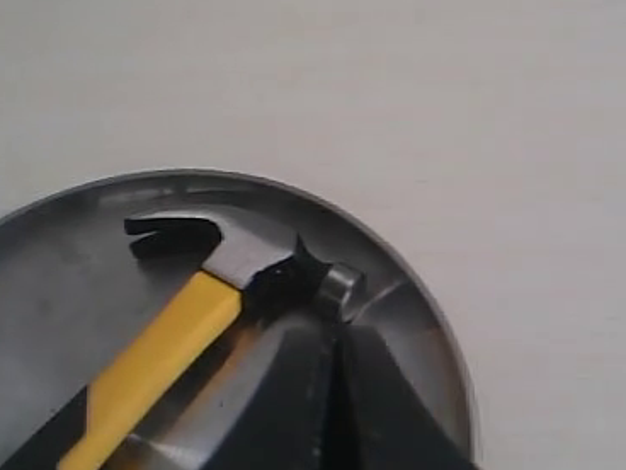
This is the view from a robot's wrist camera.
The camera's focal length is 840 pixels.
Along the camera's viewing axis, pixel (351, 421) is 9 cm out.
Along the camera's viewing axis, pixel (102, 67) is 52 cm out.
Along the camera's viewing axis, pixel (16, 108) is 50 cm out.
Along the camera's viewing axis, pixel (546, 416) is 35 cm out.
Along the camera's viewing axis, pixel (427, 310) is 37 cm out.
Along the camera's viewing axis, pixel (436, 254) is 41 cm out.
